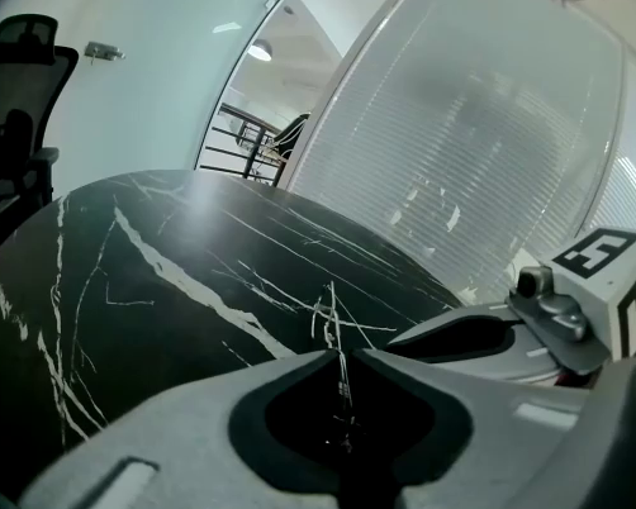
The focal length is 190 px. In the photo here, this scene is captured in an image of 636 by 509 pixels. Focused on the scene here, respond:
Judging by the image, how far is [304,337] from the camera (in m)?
0.157

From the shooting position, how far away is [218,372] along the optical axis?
10.3 centimetres

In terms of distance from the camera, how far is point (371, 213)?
0.683 m

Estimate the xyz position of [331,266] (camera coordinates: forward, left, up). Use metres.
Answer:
(0.292, -0.020, -0.018)

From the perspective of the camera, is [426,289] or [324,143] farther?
[324,143]

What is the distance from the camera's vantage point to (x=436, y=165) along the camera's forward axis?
54.6 centimetres

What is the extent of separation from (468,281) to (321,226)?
1.787ft

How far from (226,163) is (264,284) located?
2.082m

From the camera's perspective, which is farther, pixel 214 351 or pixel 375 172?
pixel 375 172

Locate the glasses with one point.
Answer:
[331, 320]

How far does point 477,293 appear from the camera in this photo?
0.524 m

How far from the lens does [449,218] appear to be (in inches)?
21.66

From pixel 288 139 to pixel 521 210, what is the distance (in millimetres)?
1599

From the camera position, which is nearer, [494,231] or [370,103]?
[494,231]

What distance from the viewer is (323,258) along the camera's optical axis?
0.302m

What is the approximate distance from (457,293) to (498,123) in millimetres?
630

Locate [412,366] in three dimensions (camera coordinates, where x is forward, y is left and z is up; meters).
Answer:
(0.072, -0.042, -0.052)

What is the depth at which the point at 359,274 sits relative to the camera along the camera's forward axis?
1.022 ft
